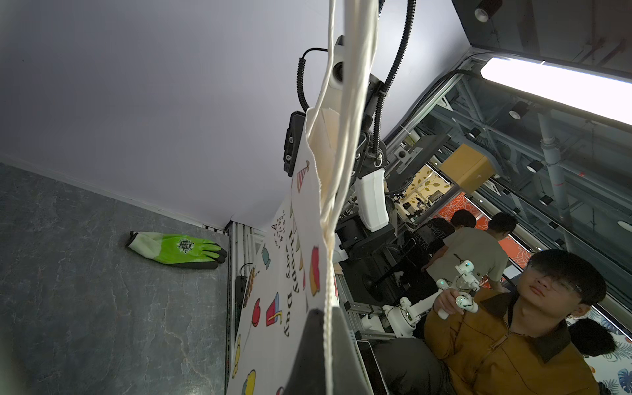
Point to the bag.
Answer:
[273, 273]

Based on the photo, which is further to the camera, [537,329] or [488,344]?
[488,344]

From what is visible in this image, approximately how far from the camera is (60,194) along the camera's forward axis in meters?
0.501

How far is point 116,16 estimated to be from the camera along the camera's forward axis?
1.397 feet

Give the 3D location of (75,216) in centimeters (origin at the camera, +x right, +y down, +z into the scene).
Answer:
(-54.0, 4.4, 49.0)

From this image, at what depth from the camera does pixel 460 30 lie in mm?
649

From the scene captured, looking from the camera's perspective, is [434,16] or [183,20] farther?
[434,16]

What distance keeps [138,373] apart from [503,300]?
3.810ft

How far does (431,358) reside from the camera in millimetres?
909

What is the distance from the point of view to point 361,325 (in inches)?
36.21

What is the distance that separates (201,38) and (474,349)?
50.94 inches

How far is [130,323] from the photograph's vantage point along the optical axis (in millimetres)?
428

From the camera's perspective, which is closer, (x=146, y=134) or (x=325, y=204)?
(x=325, y=204)

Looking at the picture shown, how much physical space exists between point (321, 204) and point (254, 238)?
784 mm

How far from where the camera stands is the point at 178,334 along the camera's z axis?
46.9 centimetres

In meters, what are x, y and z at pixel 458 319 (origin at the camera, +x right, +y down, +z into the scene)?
(0.584, 0.488, 0.926)

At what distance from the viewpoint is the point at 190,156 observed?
610 millimetres

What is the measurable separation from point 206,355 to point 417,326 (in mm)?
907
